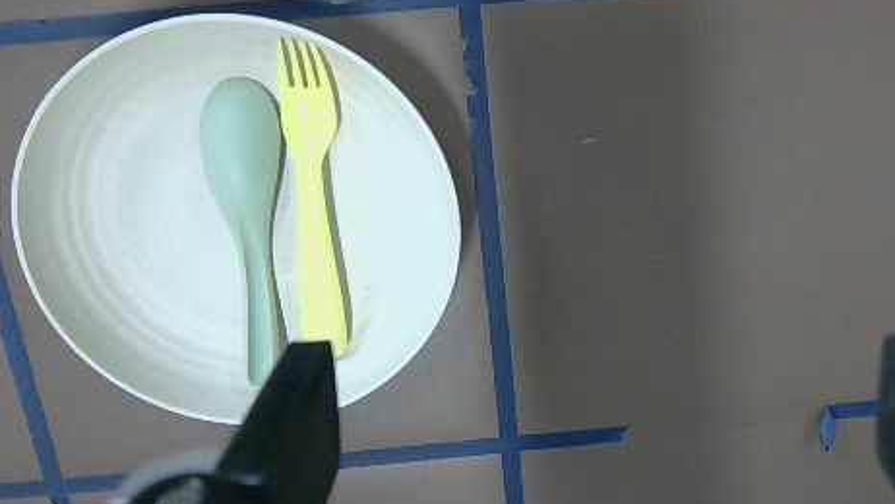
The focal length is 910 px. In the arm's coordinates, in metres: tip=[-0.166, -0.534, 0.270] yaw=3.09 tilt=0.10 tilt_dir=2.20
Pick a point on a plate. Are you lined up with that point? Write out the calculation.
Plate: at (121, 258)
Where the gripper would land: (541, 60)
Error right in the picture ≈ -0.205 m
Error up in the picture ≈ -0.093 m
Picture right, in the arm's axes = (cos(yaw), sin(yaw)) = (cos(3.09), sin(3.09)) = (-0.999, 0.052)
Picture up, in the arm's axes = (-sin(yaw), cos(yaw)) = (-0.052, -0.999)
Move = error right × picture right + error up × picture up = -0.205 × (-0.999, 0.052) + (-0.093) × (-0.052, -0.999) = (0.210, 0.082) m
New position = tip + move = (-0.166, -0.534) + (0.210, 0.082) = (0.044, -0.452) m
Length of the move = √(0.210² + 0.082²) = 0.225 m
Lined up (within 0.02 m)? 0.225 ≥ 0.02, so no
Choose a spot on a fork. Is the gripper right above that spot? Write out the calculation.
Fork: at (316, 221)
Where the gripper would land: (541, 60)
Error right in the picture ≈ -0.106 m
Error up in the picture ≈ -0.072 m
Picture right, in the arm's axes = (cos(yaw), sin(yaw)) = (cos(3.09), sin(3.09)) = (-0.999, 0.052)
Picture up, in the arm's axes = (-sin(yaw), cos(yaw)) = (-0.052, -0.999)
Move = error right × picture right + error up × picture up = -0.106 × (-0.999, 0.052) + (-0.072) × (-0.052, -0.999) = (0.110, 0.066) m
New position = tip + move = (-0.166, -0.534) + (0.110, 0.066) = (-0.056, -0.468) m
Length of the move = √(0.110² + 0.066²) = 0.128 m
Lined up (within 0.02 m)? 0.128 ≥ 0.02, so no
